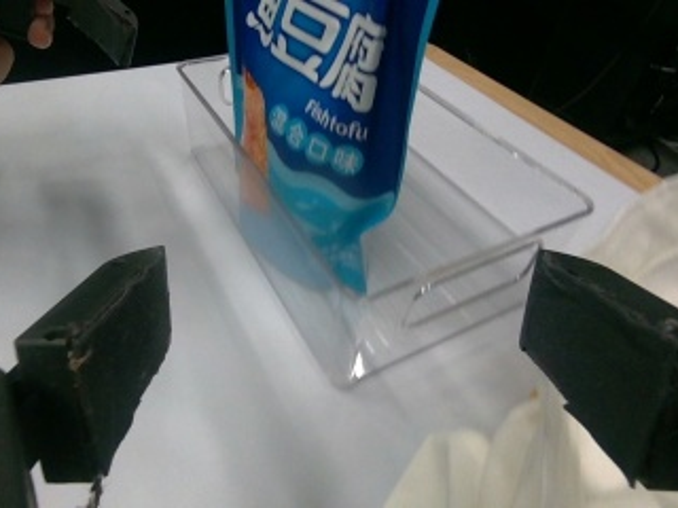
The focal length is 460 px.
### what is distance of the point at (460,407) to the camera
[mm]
The camera's distance to the point at (460,407) comes out to 249 mm.

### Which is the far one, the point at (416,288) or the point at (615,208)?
Of the point at (416,288) and the point at (615,208), the camera is farther from the point at (615,208).

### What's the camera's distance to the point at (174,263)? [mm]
In camera coordinates, the point at (174,263) has a depth of 299 mm.

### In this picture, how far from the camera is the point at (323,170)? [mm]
The point at (323,170) sits 223 mm from the camera.

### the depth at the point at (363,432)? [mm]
In camera coordinates, the point at (363,432) has a depth of 232 mm.

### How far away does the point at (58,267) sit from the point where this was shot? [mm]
The point at (58,267) is at a depth of 287 mm.

